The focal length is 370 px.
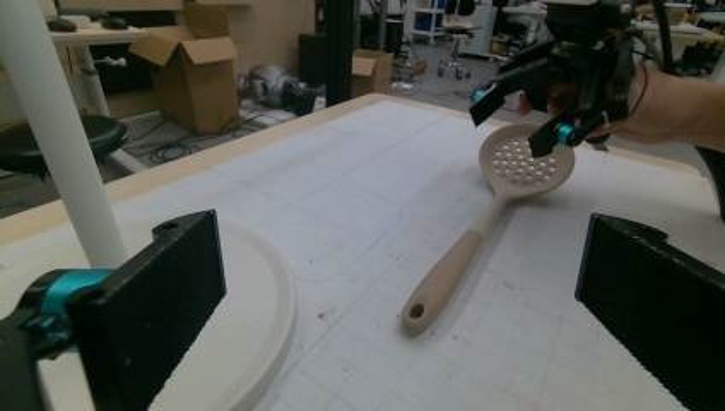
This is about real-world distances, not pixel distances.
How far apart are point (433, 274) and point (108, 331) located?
0.777 ft

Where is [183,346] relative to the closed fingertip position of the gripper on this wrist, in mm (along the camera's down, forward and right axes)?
(20, -42, -44)

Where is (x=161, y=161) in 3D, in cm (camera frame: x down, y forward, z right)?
(-21.8, 184.4, -100.4)

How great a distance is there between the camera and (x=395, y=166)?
0.461 metres

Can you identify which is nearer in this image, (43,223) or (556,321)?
(556,321)

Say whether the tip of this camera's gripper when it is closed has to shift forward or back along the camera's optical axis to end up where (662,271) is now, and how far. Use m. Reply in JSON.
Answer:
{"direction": "back", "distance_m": 0.050}

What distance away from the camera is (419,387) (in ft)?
0.691

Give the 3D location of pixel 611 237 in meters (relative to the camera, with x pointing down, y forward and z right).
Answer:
(0.006, 0.076, 0.051)

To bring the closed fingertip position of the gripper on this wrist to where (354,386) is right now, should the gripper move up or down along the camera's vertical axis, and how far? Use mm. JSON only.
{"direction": "down", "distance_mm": 94}

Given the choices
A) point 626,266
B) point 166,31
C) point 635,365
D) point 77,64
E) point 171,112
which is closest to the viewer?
point 626,266

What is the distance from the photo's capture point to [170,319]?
2.65 inches

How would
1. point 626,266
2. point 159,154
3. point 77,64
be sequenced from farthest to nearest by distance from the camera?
point 159,154 > point 77,64 > point 626,266

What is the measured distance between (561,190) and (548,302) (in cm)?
20.6

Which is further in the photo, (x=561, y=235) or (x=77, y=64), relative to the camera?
(x=77, y=64)

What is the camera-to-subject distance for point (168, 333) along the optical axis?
0.067m

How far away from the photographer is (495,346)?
0.781 feet

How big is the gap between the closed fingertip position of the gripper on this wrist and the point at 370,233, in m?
0.224

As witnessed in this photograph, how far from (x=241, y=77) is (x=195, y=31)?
1.511 ft

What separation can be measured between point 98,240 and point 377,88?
2676mm

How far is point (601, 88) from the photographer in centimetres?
29.0

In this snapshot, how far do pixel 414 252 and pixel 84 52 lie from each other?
1.850 m

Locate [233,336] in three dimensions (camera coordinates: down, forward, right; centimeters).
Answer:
(7.8, 22.0, -7.7)

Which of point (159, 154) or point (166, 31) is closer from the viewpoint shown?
point (159, 154)

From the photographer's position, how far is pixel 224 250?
11.34 inches

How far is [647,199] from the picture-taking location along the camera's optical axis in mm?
428

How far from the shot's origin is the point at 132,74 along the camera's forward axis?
2.247 m

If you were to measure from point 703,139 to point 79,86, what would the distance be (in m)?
2.082
